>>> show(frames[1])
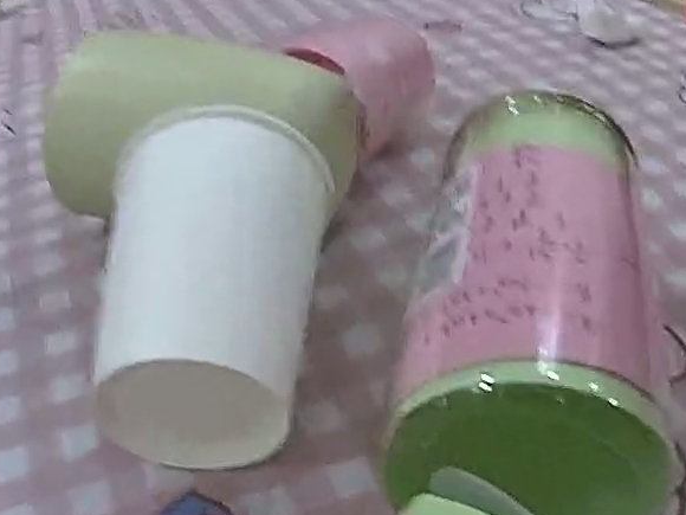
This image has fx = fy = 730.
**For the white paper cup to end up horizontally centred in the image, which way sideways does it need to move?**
right

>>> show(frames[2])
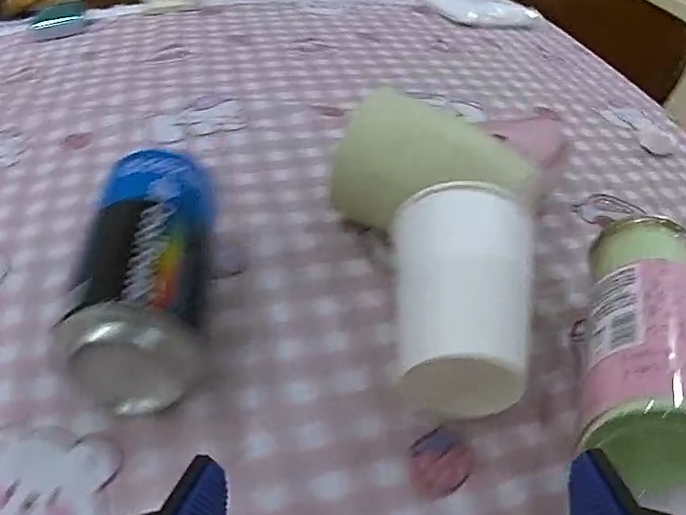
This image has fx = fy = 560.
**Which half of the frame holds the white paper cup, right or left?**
right

